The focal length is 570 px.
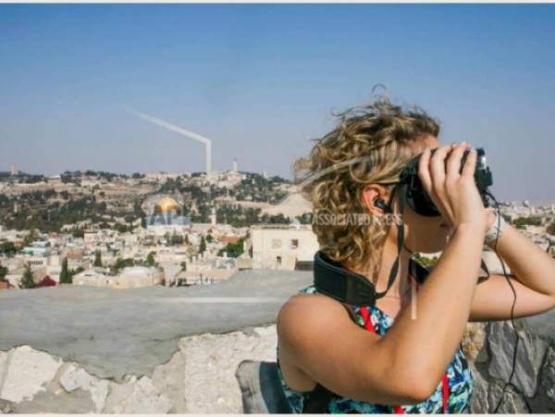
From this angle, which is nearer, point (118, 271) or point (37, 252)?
point (118, 271)

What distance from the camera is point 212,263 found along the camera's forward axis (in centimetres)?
324

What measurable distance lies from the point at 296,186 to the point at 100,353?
938mm

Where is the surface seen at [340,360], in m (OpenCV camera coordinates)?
(0.09, 0.21, 0.79)

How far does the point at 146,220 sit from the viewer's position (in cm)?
220

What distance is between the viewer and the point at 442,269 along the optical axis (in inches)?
30.6

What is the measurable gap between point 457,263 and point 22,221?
3.03 m

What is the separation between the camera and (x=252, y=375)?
166 cm

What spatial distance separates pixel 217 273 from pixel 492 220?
6.58ft

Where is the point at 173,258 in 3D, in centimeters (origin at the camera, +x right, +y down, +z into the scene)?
(-61, 29, 334)

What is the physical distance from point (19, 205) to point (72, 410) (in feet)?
6.05

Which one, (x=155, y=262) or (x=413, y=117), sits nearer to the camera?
(x=413, y=117)

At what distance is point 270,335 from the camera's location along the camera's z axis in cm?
192

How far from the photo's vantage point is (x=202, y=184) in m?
1.82

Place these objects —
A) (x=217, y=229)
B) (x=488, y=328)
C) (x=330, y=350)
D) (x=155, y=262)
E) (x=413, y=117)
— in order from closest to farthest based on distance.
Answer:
(x=330, y=350) → (x=413, y=117) → (x=488, y=328) → (x=217, y=229) → (x=155, y=262)

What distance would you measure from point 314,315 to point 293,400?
0.22m

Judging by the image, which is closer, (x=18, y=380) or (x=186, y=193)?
(x=18, y=380)

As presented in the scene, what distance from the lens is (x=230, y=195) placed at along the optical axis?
76.5 inches

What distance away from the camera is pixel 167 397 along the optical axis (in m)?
1.75

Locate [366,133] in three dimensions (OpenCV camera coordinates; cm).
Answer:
(16, -13, 101)

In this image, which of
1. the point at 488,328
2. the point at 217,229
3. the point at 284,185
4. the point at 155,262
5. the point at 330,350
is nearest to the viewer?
the point at 330,350

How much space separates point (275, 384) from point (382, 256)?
59 centimetres

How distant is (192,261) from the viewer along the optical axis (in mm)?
3256
